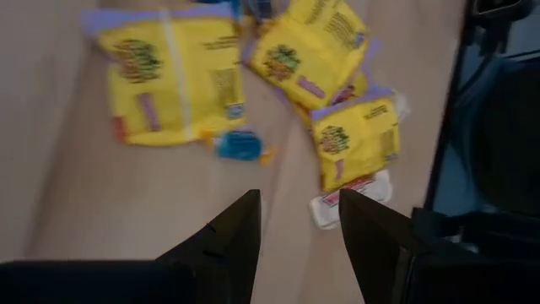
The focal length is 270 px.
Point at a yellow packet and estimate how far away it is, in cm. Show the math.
Position in the image: (171, 49)
Edge pixels: (108, 80), (239, 68)
Size in the image = sqrt((239 - 108)**2 + (80 - 68)**2) = 132 px
Actual size ~ 7.3 cm
Depth = focal length * actual size / size in the image = 270 * 7.3 / 132 = 14.9 cm
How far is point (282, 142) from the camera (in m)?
0.207
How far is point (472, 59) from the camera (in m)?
0.312
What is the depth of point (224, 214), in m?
0.082
